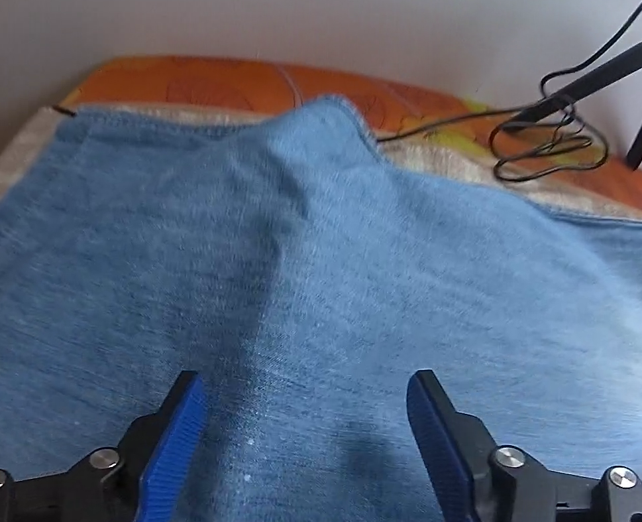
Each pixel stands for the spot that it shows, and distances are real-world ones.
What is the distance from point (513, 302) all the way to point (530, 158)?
13.7 centimetres

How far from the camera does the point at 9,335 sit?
0.430 ft

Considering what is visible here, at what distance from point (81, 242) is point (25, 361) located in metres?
0.059

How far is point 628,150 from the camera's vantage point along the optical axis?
29.2 centimetres

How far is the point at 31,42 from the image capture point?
29.2cm

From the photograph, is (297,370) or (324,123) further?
(324,123)

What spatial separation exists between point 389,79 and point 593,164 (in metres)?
0.184

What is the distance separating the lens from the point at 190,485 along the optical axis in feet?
0.365

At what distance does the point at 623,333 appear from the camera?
0.178 metres

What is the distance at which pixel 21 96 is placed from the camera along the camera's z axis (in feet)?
1.136

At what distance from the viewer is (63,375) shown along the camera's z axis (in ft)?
0.413

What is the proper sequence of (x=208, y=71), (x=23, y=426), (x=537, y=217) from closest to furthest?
(x=23, y=426) < (x=537, y=217) < (x=208, y=71)

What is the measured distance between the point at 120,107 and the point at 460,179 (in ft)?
0.763

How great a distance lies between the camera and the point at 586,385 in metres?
0.156

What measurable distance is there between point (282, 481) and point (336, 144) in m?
0.144

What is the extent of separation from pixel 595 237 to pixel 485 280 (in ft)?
0.339

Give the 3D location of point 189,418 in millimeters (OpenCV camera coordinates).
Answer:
(-34, 41, 97)

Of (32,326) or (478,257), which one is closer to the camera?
(32,326)

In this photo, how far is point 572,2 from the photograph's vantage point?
0.215 meters

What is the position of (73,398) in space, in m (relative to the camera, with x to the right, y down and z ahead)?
(-0.089, 0.049, 0.122)

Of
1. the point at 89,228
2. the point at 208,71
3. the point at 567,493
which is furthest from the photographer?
the point at 208,71

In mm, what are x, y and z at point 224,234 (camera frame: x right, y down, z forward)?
(-37, -10, 155)

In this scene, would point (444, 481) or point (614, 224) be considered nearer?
point (444, 481)
